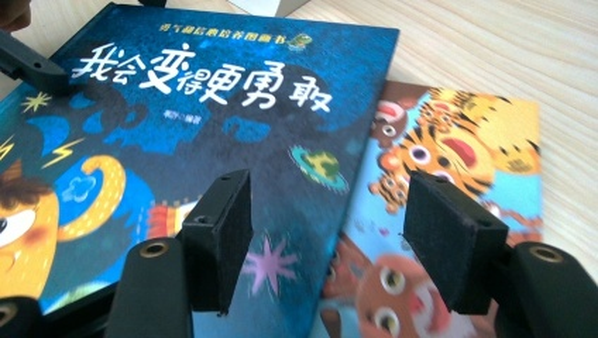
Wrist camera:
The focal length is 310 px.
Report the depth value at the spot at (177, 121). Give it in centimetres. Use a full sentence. The estimated depth of the spot at (177, 121) from the camera is 15.4 centimetres.
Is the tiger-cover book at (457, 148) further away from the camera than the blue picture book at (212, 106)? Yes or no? No
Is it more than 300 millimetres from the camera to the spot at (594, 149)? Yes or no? No
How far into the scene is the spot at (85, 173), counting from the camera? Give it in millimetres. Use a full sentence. Relative to the camera, the spot at (85, 173) sits at a depth of 139 millimetres.
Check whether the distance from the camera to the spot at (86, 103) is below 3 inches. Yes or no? No
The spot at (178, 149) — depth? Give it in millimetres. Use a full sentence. In this image, the depth of the spot at (178, 149) is roughly 139 millimetres.
